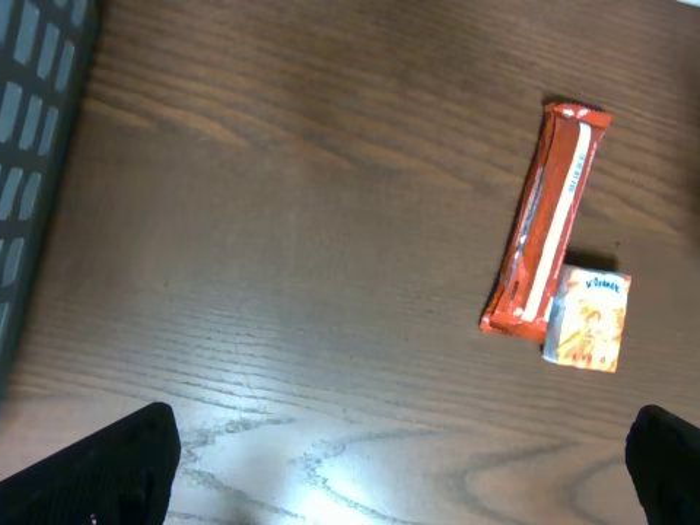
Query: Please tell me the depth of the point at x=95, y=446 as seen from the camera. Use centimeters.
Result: 7.9 cm
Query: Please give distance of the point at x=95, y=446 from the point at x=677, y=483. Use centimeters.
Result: 9.6 cm
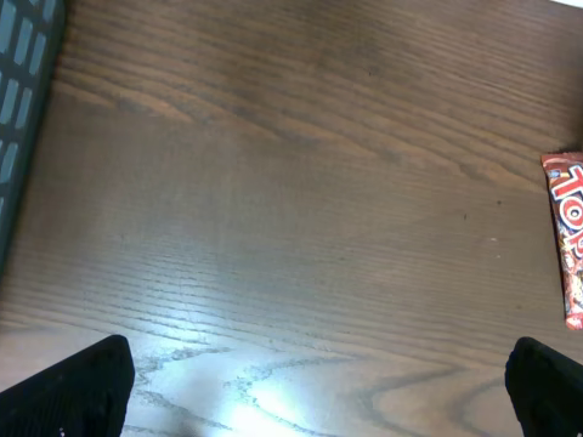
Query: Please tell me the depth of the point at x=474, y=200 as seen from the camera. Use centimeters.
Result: 36.4 cm
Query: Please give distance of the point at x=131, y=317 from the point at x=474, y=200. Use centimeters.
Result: 32.1 cm
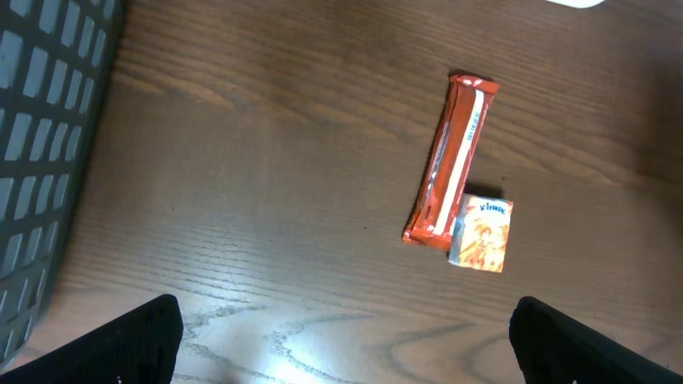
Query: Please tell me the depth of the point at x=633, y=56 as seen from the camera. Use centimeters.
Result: 40.8 cm
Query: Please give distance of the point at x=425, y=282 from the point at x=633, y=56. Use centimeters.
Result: 36.7 cm
